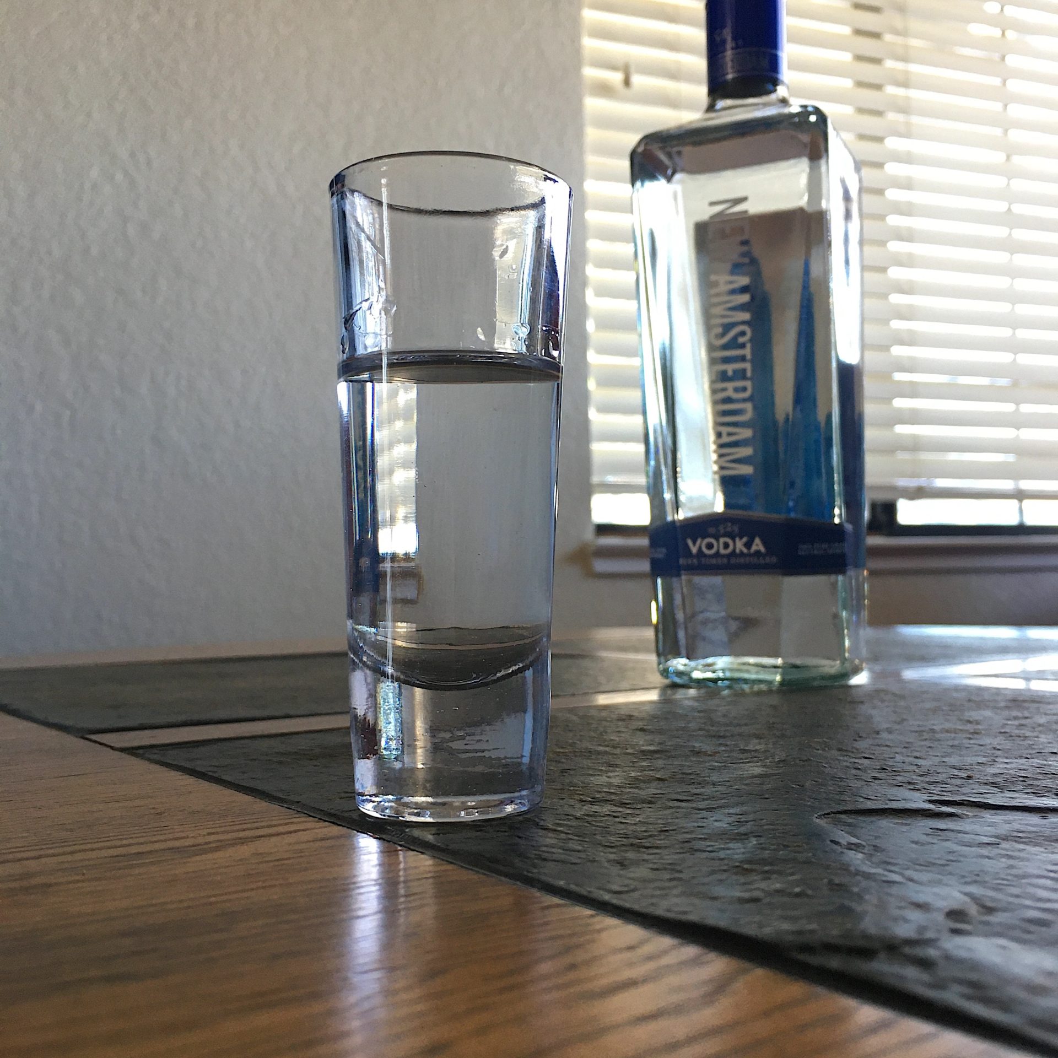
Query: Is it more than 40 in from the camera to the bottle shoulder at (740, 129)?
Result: Nope
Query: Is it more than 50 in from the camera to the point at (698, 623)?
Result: Nope
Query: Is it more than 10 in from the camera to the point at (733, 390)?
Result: Yep
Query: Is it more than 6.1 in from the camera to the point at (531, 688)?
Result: Yep
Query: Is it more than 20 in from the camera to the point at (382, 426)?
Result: Nope
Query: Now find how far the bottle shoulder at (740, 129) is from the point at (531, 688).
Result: Approx. 270 mm
